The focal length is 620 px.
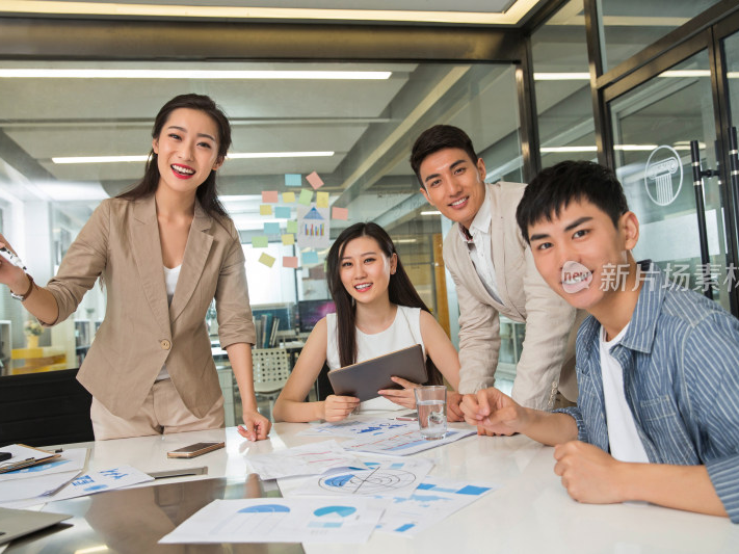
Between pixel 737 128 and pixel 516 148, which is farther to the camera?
pixel 516 148

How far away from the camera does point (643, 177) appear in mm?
2999

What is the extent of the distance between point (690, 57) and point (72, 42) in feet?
10.2

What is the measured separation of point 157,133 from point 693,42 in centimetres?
223

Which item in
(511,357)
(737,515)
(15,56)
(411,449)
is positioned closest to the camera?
(737,515)

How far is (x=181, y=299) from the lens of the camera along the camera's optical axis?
1837mm

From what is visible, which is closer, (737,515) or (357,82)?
(737,515)

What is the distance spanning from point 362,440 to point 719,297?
1.92 m

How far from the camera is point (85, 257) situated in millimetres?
1782

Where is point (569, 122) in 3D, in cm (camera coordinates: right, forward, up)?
(116, 362, 90)

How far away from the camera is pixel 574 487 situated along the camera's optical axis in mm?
903

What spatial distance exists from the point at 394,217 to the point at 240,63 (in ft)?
4.29

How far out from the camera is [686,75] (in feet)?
9.00

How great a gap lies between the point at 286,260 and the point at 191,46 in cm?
133

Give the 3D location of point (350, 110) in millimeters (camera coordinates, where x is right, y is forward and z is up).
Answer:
(-117, 3918, 1046)

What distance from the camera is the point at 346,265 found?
2.30 meters

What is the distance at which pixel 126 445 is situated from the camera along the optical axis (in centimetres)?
167

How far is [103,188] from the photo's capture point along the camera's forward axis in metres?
3.60

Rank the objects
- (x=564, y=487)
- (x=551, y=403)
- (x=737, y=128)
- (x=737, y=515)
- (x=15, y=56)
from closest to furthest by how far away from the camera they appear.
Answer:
(x=737, y=515) → (x=564, y=487) → (x=551, y=403) → (x=737, y=128) → (x=15, y=56)

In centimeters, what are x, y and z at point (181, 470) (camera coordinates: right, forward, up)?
(-39, 129, -40)

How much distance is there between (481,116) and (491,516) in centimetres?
347

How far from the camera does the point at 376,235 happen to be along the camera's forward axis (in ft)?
7.68
